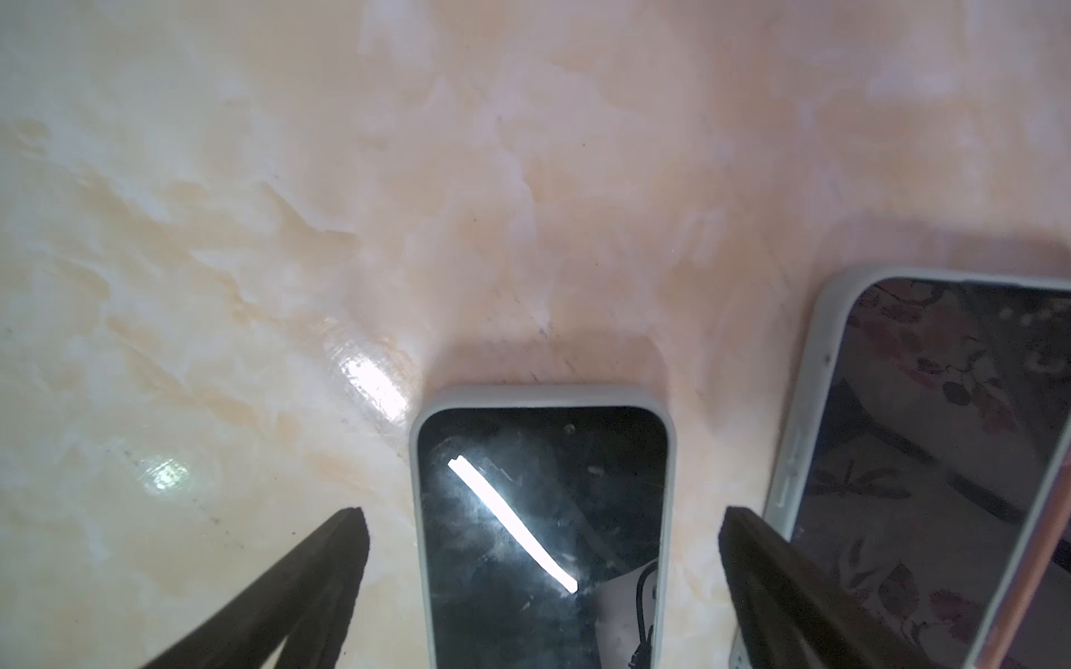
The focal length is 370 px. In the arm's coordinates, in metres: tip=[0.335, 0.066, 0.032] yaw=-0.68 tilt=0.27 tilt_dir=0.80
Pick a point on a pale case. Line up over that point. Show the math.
Pale case: at (541, 395)
Spot straight below the gripper: (538, 488)
Offset right in the image: about 0.001 m
Offset up in the image: about 0.027 m
Image right, in the arm's axes = (cos(yaw), sin(yaw)) = (cos(-0.68), sin(-0.68)) = (0.778, -0.629)
Image up, in the arm's axes = (-sin(yaw), cos(yaw)) = (0.629, 0.778)
Move = offset right * image right + offset up * image up = 0.001 * (0.778, -0.629) + 0.027 * (0.629, 0.778) = (0.018, 0.020) m
New position = tip + move = (0.335, 0.066) + (0.018, 0.020) = (0.353, 0.086) m
Length of the move = sqrt(0.018^2 + 0.020^2) = 0.027 m
Already lined up (within 0.02 m)? 0.027 >= 0.02, so no
